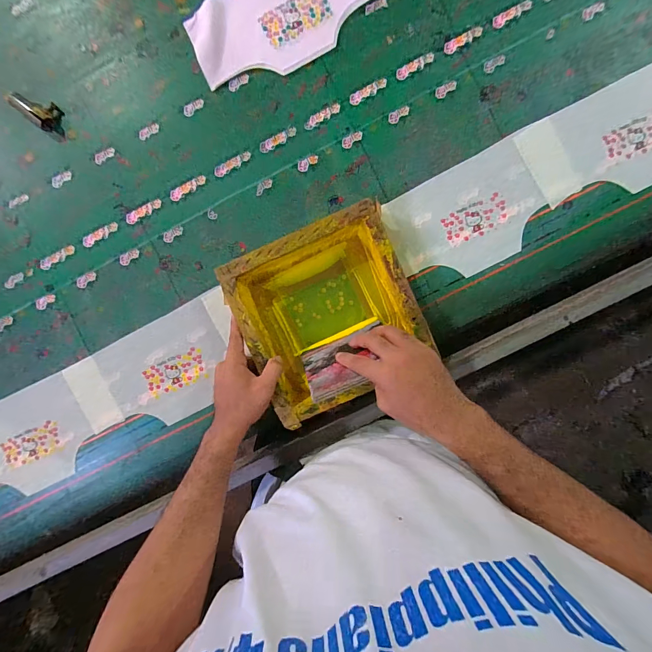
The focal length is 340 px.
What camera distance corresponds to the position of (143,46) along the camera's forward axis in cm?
51.9

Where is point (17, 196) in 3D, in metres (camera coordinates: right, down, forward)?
(-0.476, -0.199, 0.526)

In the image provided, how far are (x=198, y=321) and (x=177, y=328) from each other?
0.04m

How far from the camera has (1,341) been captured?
0.53 metres

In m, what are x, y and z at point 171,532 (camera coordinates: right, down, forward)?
(-0.165, 0.221, 0.364)

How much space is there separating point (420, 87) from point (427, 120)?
0.05 m

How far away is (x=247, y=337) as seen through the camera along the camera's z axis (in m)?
0.47

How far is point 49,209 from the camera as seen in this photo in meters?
0.53

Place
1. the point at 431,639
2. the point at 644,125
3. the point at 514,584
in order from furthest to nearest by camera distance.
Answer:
1. the point at 644,125
2. the point at 514,584
3. the point at 431,639

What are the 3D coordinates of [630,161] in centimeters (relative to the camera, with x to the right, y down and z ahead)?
(44.6, -24.2, 50.0)

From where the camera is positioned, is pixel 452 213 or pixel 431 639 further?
pixel 452 213

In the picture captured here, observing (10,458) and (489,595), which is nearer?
(489,595)

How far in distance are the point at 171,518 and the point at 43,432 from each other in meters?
0.33

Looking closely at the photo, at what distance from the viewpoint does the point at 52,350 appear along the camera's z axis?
532 mm

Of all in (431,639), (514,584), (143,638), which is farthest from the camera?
(143,638)

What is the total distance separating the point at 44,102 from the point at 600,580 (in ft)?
2.81

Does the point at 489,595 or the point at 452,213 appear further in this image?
the point at 452,213

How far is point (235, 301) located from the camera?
0.47 meters

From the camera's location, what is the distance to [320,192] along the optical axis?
1.695 ft

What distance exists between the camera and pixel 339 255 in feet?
1.68

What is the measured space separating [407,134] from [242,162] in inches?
9.89

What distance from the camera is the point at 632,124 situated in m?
0.50

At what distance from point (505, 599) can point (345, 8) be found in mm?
701
